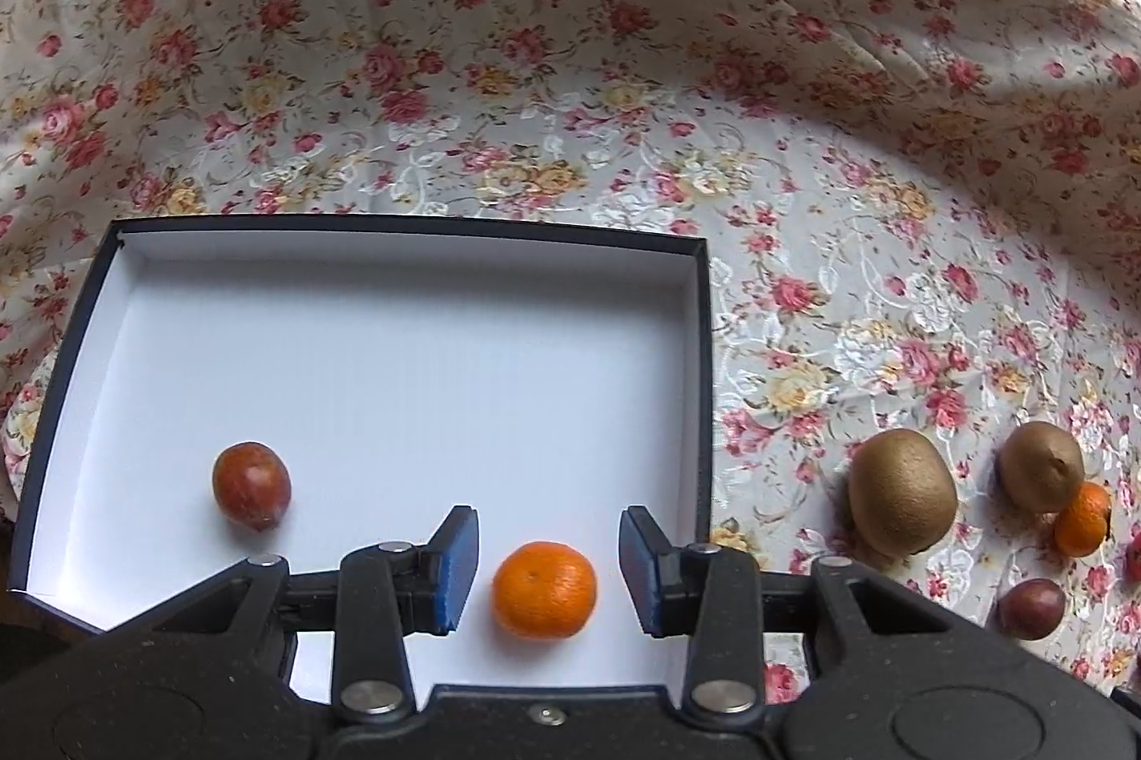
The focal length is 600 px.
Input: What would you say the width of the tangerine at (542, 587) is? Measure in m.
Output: Maybe 0.039 meters.
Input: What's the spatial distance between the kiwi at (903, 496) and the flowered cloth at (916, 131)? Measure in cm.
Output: Looks like 27.5 centimeters.
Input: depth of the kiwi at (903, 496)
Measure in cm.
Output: Roughly 21.4 centimeters from the viewpoint.
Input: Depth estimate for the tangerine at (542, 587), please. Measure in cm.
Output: Roughly 21.1 centimeters from the viewpoint.
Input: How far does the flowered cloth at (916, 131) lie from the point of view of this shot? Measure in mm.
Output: Roughly 335 millimeters from the viewpoint.
